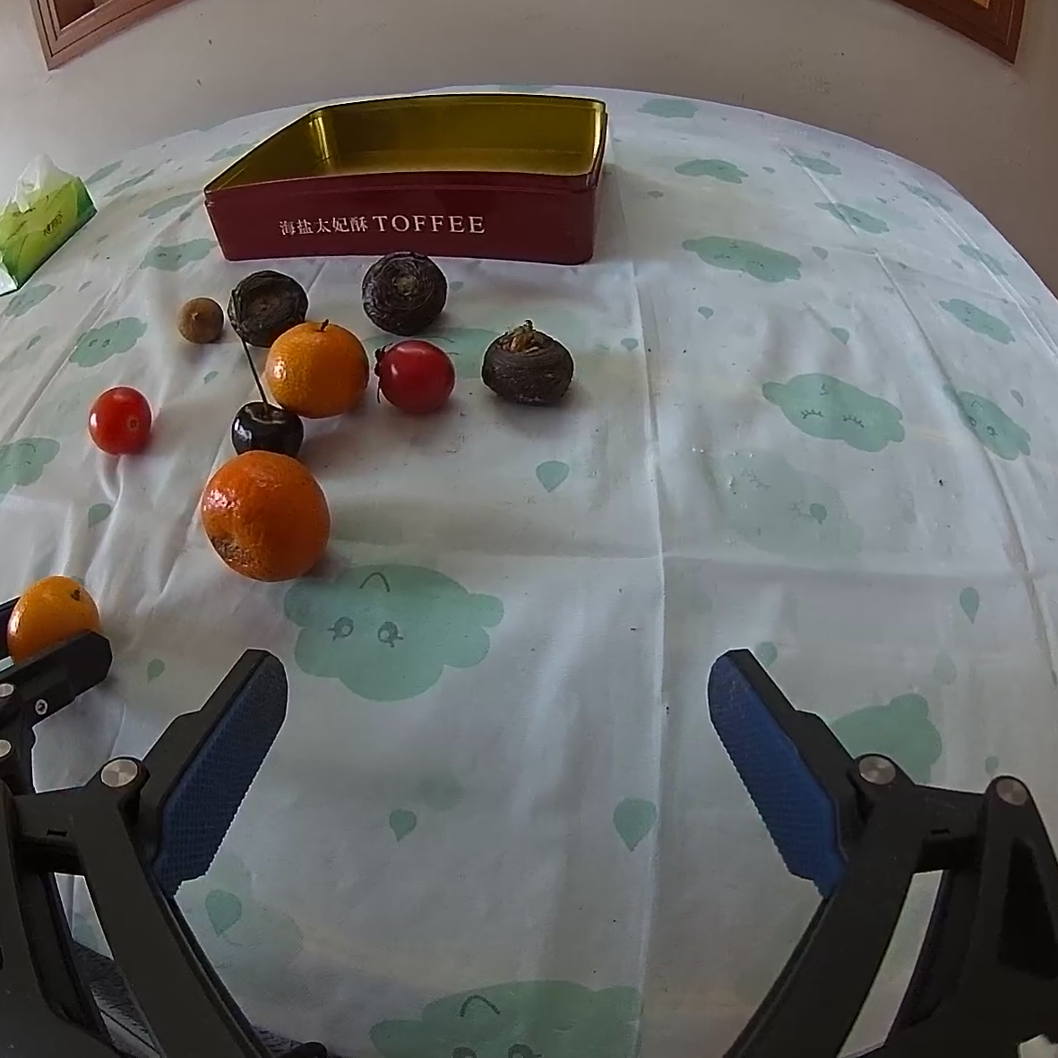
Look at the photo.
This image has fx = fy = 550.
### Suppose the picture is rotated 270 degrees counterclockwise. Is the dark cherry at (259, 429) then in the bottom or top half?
Top

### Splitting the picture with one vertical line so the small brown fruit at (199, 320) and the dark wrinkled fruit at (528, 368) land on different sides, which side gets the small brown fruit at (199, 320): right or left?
Left

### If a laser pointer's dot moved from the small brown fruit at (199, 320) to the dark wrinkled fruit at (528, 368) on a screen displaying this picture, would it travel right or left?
Right

